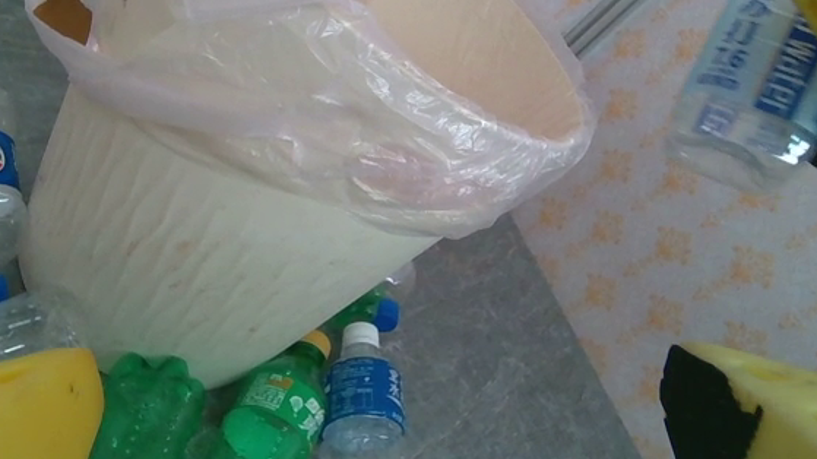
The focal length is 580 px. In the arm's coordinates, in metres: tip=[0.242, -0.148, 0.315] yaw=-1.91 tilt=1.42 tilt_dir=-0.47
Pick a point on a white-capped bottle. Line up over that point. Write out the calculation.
White-capped bottle: at (363, 453)
Spot straight below the gripper: below the picture
Offset right in the picture ≈ 0.188 m
Offset up in the picture ≈ 0.140 m
Picture right, in the arm's axes = (cos(yaw), sin(yaw)) = (cos(-1.91), sin(-1.91)) = (-0.333, -0.943)
Picture up, in the arm's axes = (-sin(yaw), cos(yaw)) = (0.943, -0.333)
Move = offset right × picture right + offset up × picture up = 0.188 × (-0.333, -0.943) + 0.140 × (0.943, -0.333) = (0.069, -0.224) m
New position = tip + move = (0.242, -0.148) + (0.069, -0.224) = (0.311, -0.372) m
Distance to move = √(0.069² + (-0.224)²) = 0.234 m
Already lined up (within 0.02 m)? 0.234 ≥ 0.02, so no
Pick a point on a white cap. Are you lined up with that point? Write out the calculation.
White cap: at (358, 332)
Spot straight below the gripper: below the picture
Offset right in the picture ≈ 0.182 m
Offset up in the picture ≈ 0.236 m
Picture right, in the arm's axes = (cos(yaw), sin(yaw)) = (cos(-1.91), sin(-1.91)) = (-0.333, -0.943)
Picture up, in the arm's axes = (-sin(yaw), cos(yaw)) = (0.943, -0.333)
Move = offset right × picture right + offset up × picture up = 0.182 × (-0.333, -0.943) + 0.236 × (0.943, -0.333) = (0.162, -0.250) m
New position = tip + move = (0.242, -0.148) + (0.162, -0.250) = (0.404, -0.398) m
Distance to move = √(0.162² + (-0.250)²) = 0.298 m
Lined up (within 0.02 m)? 0.298 ≥ 0.02, so no
